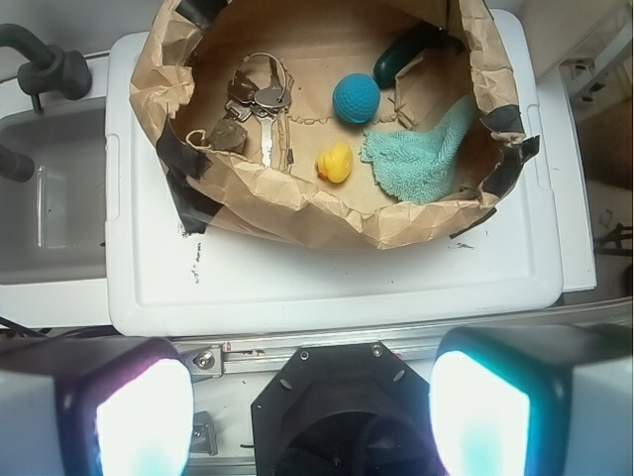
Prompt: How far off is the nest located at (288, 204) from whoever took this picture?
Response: The camera sees the nest located at (288, 204) at a depth of 18.2 centimeters.

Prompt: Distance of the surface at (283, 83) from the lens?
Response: Seen from the camera, the surface at (283, 83) lies at a depth of 31.1 centimeters.

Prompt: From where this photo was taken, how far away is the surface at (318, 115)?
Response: The surface at (318, 115) sits 31.1 centimeters from the camera.

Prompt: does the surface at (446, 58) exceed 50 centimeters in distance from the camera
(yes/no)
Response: No.

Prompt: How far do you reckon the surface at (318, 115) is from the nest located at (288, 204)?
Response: Measured point to point, the surface at (318, 115) and the nest located at (288, 204) are 16.6 centimeters apart.

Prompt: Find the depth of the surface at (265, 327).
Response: From where the picture was taken, the surface at (265, 327) is about 28.1 centimeters away.

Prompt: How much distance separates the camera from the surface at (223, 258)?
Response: Along the camera's viewing axis, the surface at (223, 258) is 28.7 centimeters out.

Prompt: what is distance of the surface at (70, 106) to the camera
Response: From the viewpoint of this photo, the surface at (70, 106) is 31.8 centimeters away.

